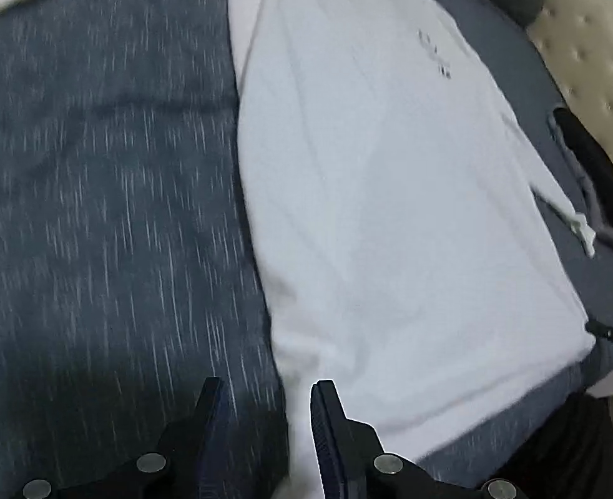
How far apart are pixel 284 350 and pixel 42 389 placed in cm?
12.0

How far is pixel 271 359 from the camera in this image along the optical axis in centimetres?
19.4

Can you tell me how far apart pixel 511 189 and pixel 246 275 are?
0.40m

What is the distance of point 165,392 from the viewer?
0.505 ft

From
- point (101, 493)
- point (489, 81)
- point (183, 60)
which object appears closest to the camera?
point (101, 493)

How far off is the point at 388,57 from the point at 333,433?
0.40 metres

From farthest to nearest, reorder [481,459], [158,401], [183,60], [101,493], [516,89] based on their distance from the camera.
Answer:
[516,89] → [481,459] → [183,60] → [158,401] → [101,493]

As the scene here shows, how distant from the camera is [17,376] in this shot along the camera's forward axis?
0.12 metres

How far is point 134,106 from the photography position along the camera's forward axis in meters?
0.20

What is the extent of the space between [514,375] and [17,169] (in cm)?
41.2

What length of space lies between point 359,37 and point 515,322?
32.7 centimetres

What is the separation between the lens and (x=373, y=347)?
0.23 m

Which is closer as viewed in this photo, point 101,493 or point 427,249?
point 101,493

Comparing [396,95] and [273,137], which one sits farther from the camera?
[396,95]

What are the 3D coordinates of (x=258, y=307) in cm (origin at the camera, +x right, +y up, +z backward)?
(-2.6, -3.1, -20.1)

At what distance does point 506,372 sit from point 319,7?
39.4cm

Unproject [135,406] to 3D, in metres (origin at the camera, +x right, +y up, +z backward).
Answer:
(-0.073, -0.067, -0.143)

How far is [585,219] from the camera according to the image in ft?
2.04

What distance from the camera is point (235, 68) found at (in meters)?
0.25

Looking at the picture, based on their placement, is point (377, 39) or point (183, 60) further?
point (377, 39)

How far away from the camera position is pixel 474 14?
786 millimetres

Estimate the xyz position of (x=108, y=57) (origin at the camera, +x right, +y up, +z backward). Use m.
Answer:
(-0.120, 0.126, -0.199)

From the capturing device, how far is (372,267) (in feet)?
0.84
